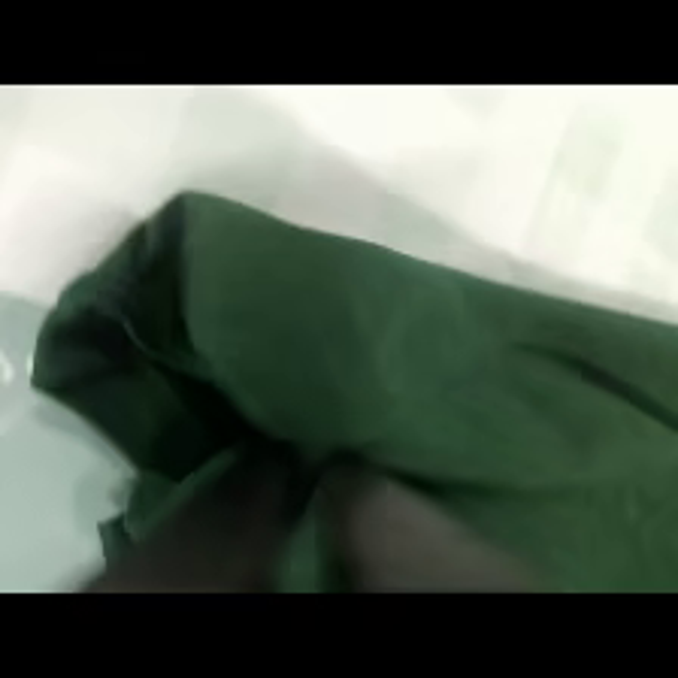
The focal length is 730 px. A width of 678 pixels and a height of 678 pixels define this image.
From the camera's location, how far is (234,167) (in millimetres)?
226

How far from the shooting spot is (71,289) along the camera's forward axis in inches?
7.91

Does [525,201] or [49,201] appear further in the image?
[525,201]

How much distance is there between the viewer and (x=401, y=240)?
268 mm

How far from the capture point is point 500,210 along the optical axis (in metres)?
0.29

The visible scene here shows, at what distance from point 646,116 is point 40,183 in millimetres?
273

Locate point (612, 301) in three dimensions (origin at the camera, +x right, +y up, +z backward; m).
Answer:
(0.142, 0.024, -0.347)

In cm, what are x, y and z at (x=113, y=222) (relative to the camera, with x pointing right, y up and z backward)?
(-5.8, 3.7, -20.8)

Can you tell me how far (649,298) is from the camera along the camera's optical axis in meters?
0.36

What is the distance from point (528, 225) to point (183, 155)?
6.15 inches

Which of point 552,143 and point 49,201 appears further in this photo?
point 552,143

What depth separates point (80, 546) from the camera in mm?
220

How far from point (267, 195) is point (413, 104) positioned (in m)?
0.07

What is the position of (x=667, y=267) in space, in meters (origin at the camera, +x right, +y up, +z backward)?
(0.177, 0.042, -0.366)

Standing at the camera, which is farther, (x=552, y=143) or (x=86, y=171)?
(x=552, y=143)

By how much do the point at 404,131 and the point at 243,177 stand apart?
6.7 cm

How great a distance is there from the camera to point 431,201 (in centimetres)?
27.3

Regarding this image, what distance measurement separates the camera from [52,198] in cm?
19.8

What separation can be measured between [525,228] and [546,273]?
2.5 centimetres

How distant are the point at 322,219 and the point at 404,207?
0.04m

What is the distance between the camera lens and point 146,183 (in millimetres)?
211
